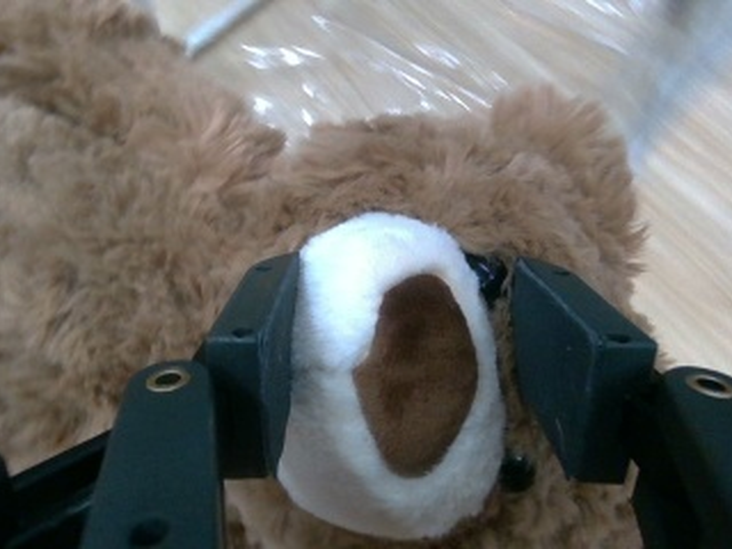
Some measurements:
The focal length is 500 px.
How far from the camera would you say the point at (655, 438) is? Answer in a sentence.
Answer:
That's 6.8 cm.
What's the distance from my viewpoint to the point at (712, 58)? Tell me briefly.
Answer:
Looks like 31.4 cm.
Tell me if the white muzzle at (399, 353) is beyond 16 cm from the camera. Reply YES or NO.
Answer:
NO
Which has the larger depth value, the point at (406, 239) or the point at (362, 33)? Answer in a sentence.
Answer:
I'd go with the point at (362, 33).
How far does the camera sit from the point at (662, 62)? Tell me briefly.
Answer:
30.9 cm.
